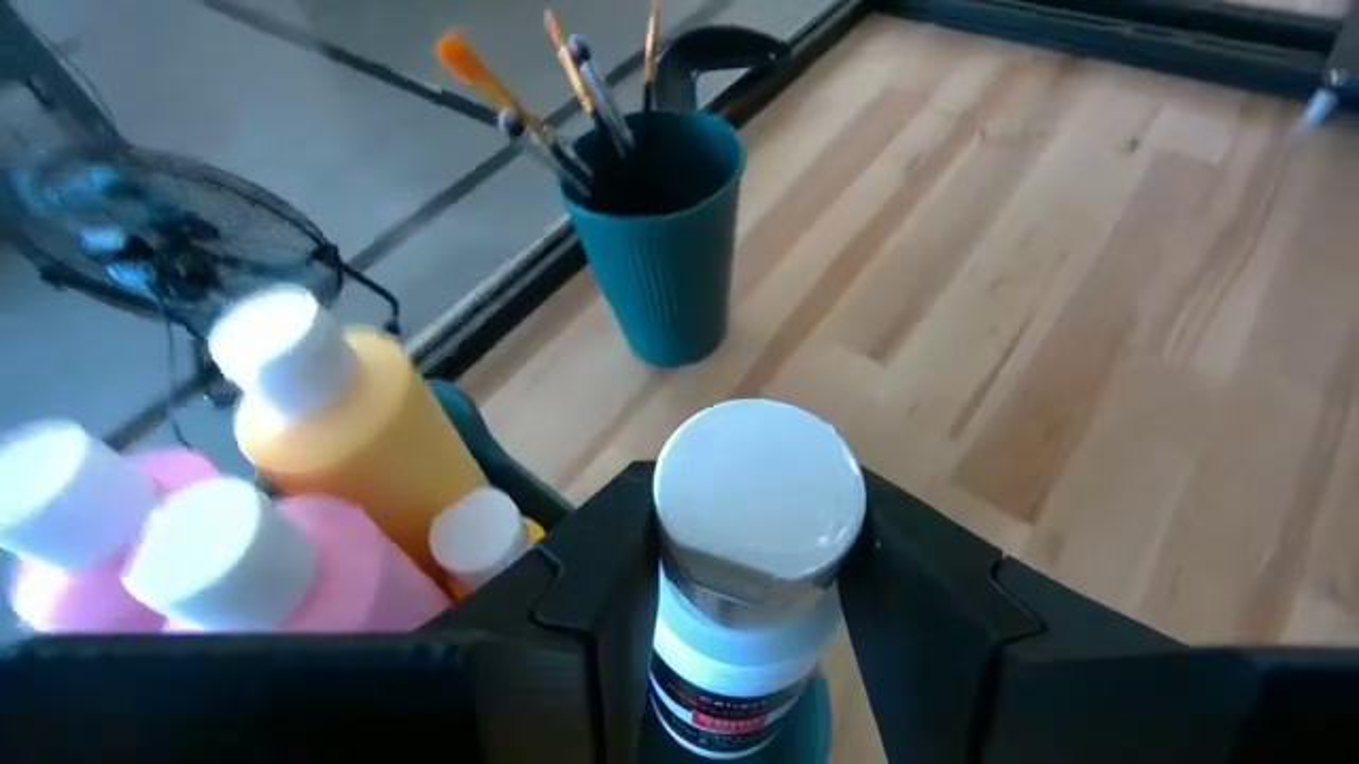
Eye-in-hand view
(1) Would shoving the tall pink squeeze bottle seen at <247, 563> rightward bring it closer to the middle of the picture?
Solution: yes
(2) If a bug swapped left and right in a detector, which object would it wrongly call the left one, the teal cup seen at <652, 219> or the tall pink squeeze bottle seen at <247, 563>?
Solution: the teal cup
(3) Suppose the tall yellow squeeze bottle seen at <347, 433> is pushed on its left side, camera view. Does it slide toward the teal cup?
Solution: yes
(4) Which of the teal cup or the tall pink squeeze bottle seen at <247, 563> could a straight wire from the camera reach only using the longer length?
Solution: the teal cup
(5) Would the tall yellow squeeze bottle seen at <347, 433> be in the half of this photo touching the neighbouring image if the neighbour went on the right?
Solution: no
